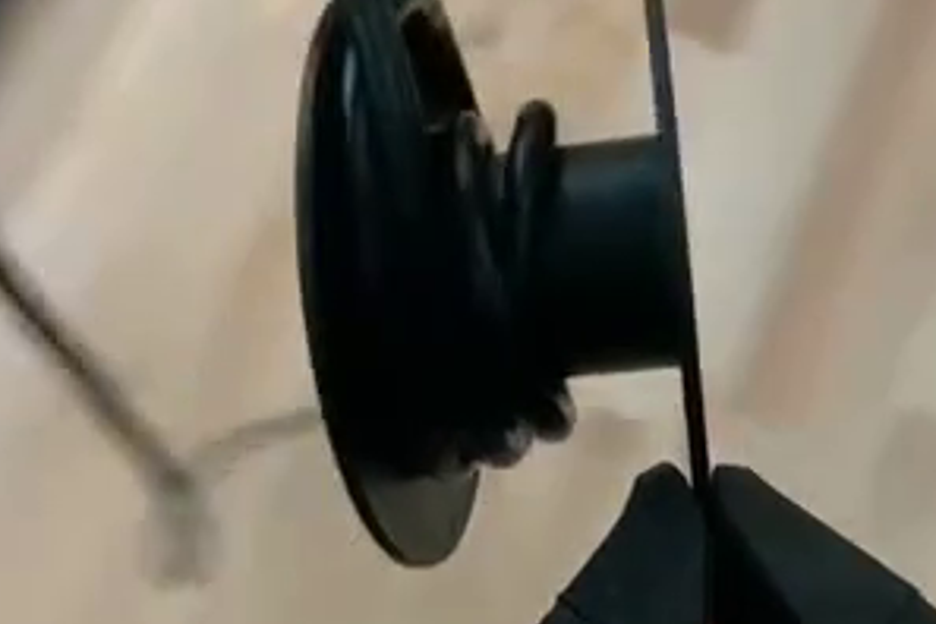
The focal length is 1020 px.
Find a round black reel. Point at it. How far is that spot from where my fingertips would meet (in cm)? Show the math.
Where the fingertips would meet: at (700, 518), depth ≈ 11.0 cm
Round black reel: at (496, 272), depth ≈ 11.5 cm
Forward = object depth − fingertip depth = 11.5 − 11.0 = 0.5 cm
Right of the fingertips ≈ -2.2 cm
Down from the fingertips ≈ -2.7 cm
Total distance = √(forward² + right² + down²) = √(0.5² + (-2.2)² + (-2.7)²) = 3.5 cm
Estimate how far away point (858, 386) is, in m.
0.462
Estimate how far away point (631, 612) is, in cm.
7.2
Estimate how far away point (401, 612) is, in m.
0.420
